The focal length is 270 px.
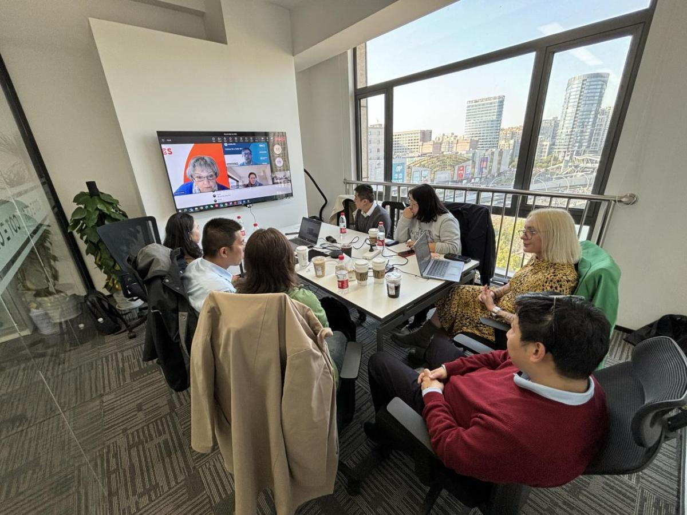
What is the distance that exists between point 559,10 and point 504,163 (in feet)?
3.88

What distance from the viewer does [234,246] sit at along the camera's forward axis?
1529mm

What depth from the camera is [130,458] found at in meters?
1.48

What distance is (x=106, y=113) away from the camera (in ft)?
8.94

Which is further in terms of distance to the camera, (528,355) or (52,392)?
(52,392)

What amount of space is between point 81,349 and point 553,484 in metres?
2.90

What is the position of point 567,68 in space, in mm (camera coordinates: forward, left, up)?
(2232, -1841, 1558)

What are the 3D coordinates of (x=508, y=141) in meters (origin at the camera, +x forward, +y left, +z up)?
(2.67, -1.62, 1.14)

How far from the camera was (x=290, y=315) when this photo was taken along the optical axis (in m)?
0.80

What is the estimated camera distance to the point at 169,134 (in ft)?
8.55

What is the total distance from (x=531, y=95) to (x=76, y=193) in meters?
4.45

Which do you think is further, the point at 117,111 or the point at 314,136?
the point at 314,136

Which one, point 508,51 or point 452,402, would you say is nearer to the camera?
point 452,402

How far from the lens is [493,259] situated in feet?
7.13

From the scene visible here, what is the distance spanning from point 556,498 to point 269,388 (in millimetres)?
1427

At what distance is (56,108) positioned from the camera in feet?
8.21

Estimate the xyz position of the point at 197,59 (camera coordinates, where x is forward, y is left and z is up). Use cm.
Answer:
(270, 146, 197)

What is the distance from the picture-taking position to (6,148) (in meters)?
1.85

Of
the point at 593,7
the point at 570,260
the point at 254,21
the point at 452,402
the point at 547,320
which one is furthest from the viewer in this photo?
the point at 254,21

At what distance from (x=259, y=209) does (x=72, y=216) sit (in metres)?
1.69

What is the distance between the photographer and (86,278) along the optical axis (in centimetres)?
290

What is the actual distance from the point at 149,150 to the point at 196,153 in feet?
1.33

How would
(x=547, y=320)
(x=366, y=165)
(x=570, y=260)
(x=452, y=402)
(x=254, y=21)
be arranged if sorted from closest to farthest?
(x=547, y=320), (x=452, y=402), (x=570, y=260), (x=254, y=21), (x=366, y=165)
